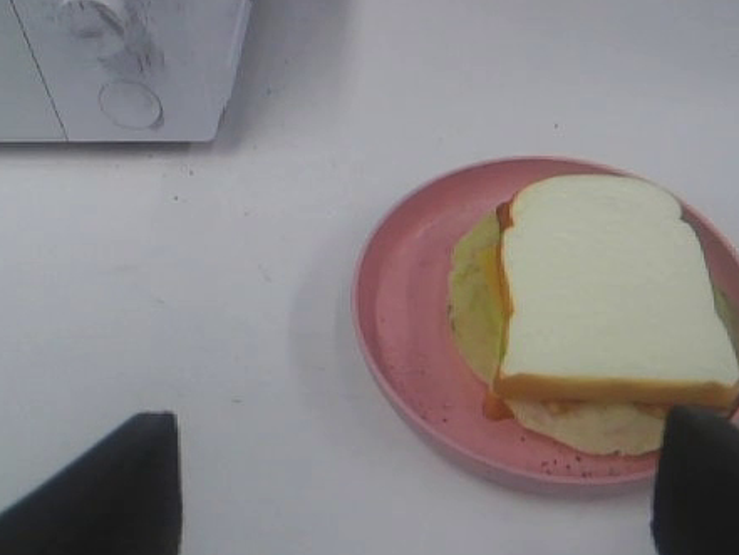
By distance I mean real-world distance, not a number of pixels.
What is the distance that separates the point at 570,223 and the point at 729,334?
0.095 m

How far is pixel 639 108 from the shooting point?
0.564m

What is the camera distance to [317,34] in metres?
0.636

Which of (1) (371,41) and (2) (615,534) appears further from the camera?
(1) (371,41)

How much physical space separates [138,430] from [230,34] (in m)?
0.489

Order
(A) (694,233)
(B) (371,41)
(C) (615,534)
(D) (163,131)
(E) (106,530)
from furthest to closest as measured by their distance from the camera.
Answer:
1. (B) (371,41)
2. (D) (163,131)
3. (A) (694,233)
4. (C) (615,534)
5. (E) (106,530)

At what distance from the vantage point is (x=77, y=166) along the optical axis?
549 mm

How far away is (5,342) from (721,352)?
36.1 cm

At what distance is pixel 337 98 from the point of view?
1.919ft

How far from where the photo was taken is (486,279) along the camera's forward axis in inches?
16.97

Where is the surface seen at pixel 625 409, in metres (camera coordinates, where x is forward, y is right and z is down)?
(0.376, 0.116, 0.060)

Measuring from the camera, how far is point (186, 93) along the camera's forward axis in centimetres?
50.6

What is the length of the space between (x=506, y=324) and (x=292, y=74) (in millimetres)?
299

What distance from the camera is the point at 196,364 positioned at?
44.4 cm

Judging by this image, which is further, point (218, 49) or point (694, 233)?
point (218, 49)

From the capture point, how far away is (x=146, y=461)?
0.349 feet

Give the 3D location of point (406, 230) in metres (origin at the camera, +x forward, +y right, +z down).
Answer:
(0.473, 0.021, -0.027)
